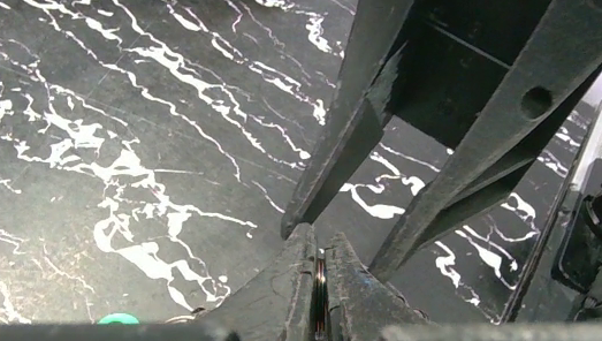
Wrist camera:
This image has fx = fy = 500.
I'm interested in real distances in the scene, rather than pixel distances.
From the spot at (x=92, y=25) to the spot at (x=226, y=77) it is 108 millimetres.
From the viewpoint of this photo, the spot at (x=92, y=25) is 391 millimetres away.
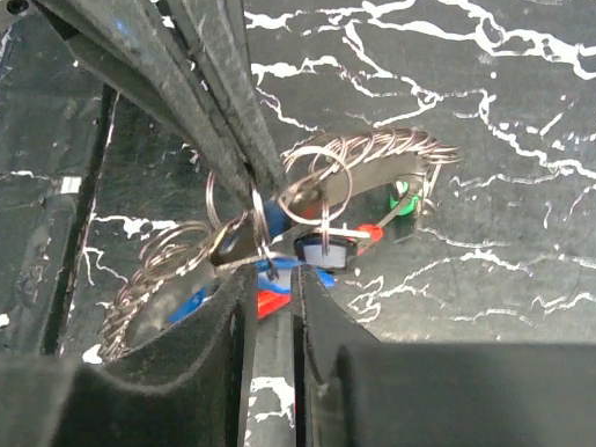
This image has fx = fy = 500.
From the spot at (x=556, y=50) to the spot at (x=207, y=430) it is 287 millimetres.
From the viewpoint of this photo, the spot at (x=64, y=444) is 40 millimetres away.
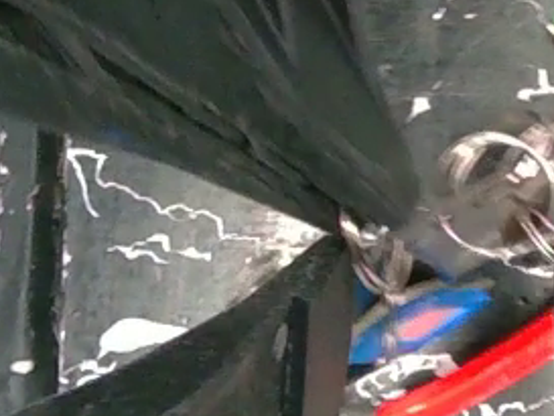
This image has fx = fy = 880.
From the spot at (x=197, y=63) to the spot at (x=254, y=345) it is 33 millimetres.
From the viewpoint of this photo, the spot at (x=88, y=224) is 261 millimetres away.
